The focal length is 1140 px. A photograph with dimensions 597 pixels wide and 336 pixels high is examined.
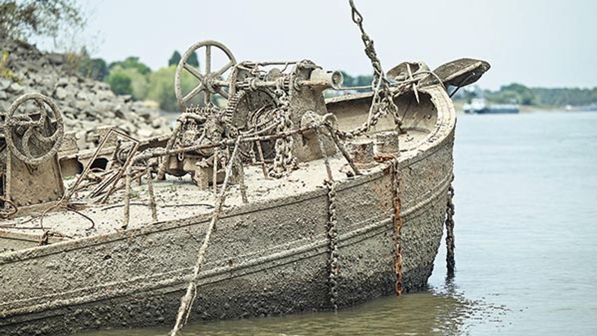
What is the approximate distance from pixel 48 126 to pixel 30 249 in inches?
78.4

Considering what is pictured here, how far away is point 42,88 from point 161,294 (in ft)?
82.5

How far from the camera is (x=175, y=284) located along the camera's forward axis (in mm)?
11273

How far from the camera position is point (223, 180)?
1321 cm

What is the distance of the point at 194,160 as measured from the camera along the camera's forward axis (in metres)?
13.4

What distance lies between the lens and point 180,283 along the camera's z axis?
11.3 m

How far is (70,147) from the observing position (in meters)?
15.8

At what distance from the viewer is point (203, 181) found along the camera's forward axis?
13.2m

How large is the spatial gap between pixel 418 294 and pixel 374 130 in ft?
11.4

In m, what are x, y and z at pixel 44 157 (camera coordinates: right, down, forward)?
(-2.68, -0.11, 12.00)

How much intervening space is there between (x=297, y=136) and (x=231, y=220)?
114 inches

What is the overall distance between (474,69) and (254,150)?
4065 millimetres

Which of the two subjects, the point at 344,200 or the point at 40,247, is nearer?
the point at 40,247

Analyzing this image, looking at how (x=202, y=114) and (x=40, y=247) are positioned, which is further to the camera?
(x=202, y=114)

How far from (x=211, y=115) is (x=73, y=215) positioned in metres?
2.22

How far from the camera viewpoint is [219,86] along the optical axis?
1518 centimetres

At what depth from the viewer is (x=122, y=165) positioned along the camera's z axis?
45.3ft

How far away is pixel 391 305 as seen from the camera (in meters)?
13.7

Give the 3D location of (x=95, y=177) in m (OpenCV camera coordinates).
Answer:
(-2.47, 0.12, 13.85)

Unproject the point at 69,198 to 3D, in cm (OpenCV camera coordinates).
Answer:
(-251, 34, 1252)

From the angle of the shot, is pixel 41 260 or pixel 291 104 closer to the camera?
pixel 41 260
